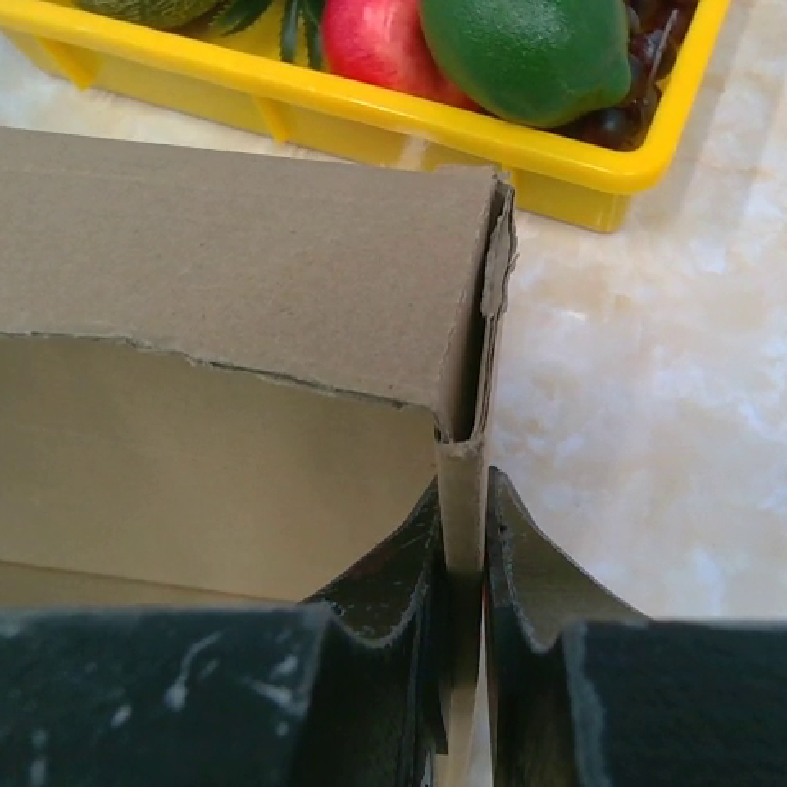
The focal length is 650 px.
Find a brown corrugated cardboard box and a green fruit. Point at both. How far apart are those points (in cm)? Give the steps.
Brown corrugated cardboard box: at (228, 351), depth ≈ 7.9 cm
Green fruit: at (545, 64), depth ≈ 21.9 cm
Difference in the image plane ≈ 12.0 cm
Depth difference = 21.9 − 7.9 = 14.0 cm
Distance = √(difference in the image plane² + depth difference²) = √(12.0² + 14.0²) = 18.4 cm
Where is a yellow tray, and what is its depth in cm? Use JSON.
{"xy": [228, 81], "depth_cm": 27.6}
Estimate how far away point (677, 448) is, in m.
0.264
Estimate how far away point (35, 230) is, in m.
0.099
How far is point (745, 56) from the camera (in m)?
0.328
